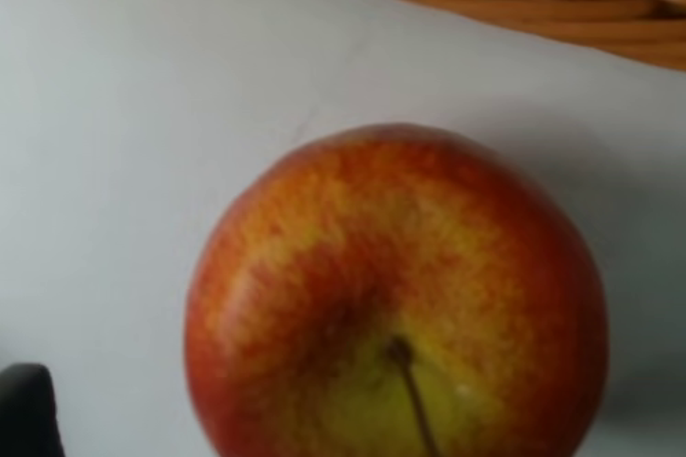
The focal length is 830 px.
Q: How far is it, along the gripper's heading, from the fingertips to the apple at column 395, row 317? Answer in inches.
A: 0.7
